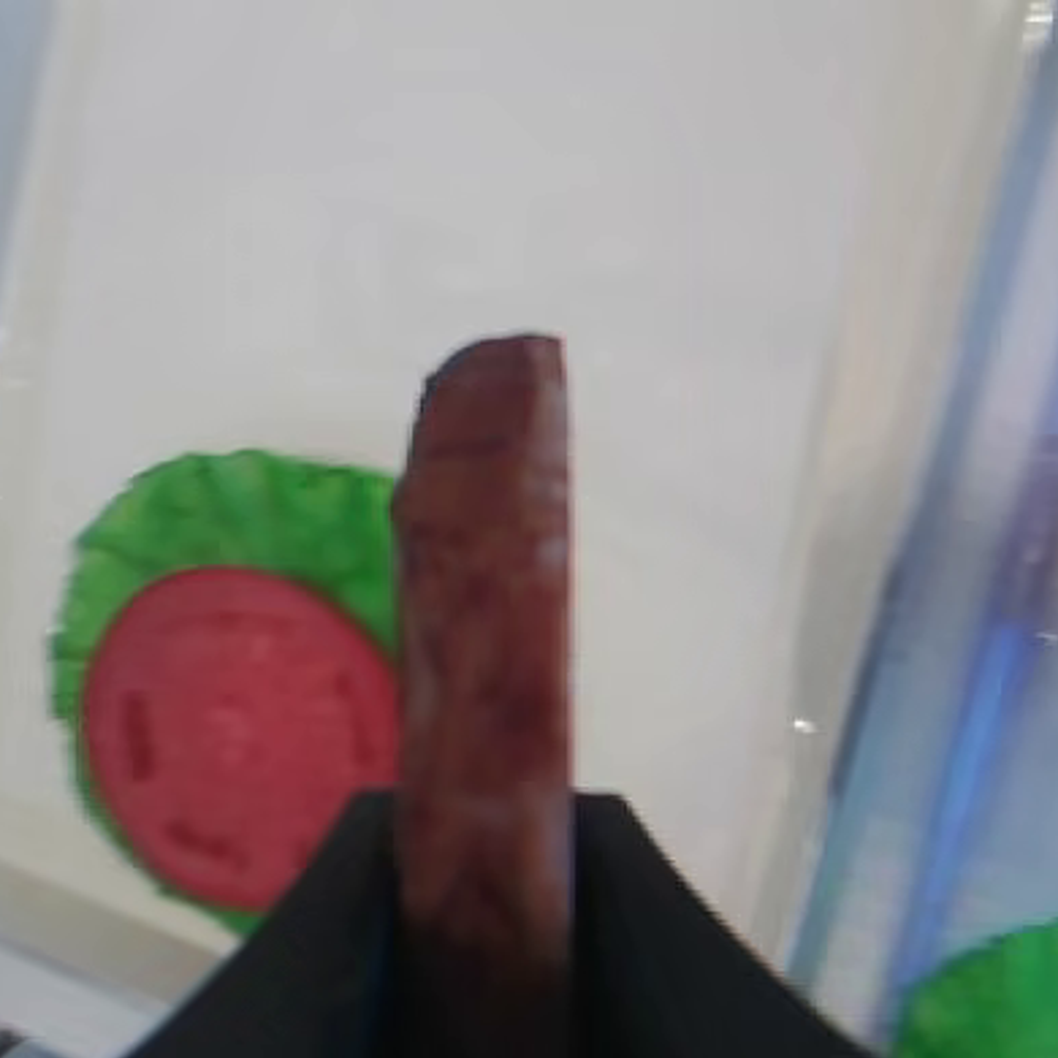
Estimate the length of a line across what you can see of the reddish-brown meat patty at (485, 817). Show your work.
True size ≈ 1.2 cm
Opposite edges: (397, 817), (571, 817)
Size in pixels = 571 − 397 = 174 px
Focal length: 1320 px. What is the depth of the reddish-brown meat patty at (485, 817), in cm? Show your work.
Distance from the camera = focal length × true size ÷ size in pixels = 1320 × 1.2 ÷ 174 = 9.1 cm
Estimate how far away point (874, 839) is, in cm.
29.9
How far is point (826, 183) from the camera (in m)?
0.299
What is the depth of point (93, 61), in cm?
34.4
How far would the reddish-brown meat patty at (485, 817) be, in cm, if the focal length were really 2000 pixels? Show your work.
Distance from the camera = focal length × true size ÷ size in pixels = 2000 × 1.2 ÷ 174 = 13.8 cm
